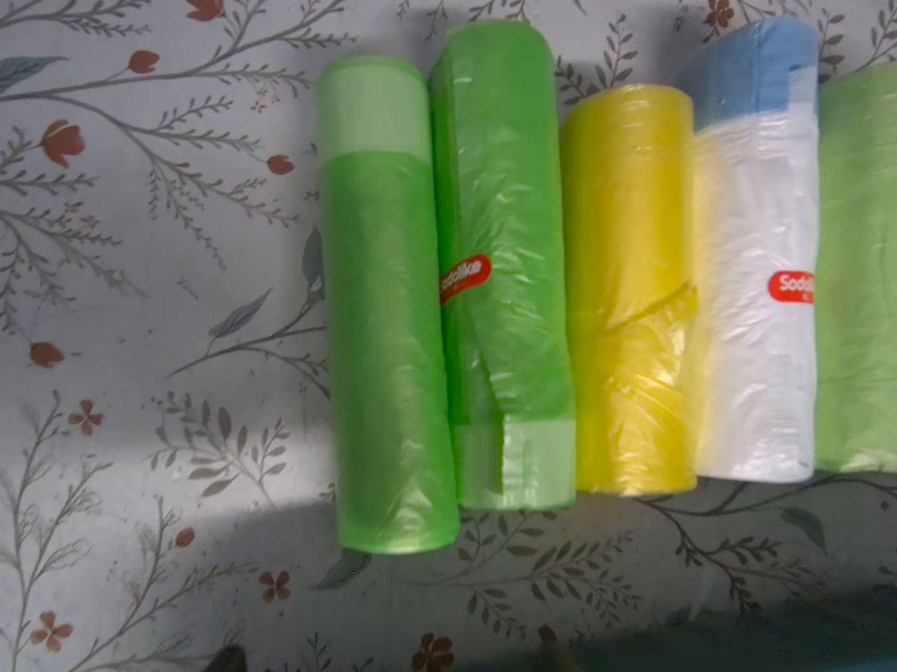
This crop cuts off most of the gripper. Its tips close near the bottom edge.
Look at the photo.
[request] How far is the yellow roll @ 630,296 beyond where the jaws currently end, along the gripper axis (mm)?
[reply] approximately 87 mm
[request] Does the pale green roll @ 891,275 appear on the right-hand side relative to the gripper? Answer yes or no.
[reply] yes
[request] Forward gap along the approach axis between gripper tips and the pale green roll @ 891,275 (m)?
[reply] approximately 0.095 m
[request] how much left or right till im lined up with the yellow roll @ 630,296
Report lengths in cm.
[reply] 7.9 cm to the right
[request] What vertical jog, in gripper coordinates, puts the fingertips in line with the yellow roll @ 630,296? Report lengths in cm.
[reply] 4.8 cm up
